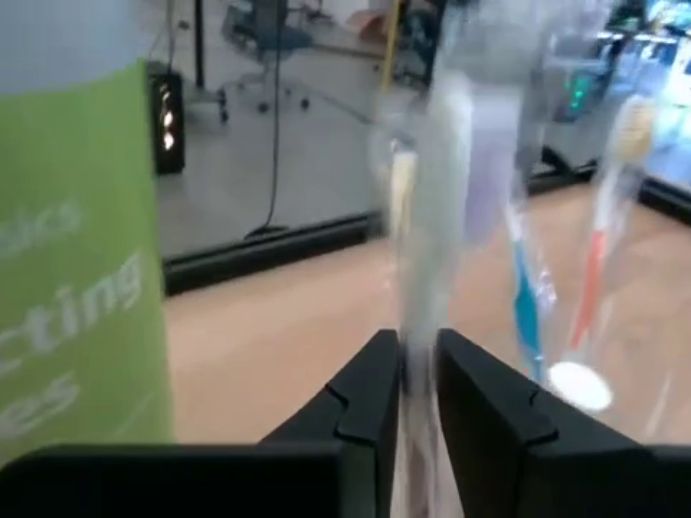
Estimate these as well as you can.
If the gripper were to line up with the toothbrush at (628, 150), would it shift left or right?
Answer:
Right
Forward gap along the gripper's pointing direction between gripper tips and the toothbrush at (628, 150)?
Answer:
Approx. 123 mm
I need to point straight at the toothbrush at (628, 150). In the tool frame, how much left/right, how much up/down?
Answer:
Right by 108 mm and up by 32 mm
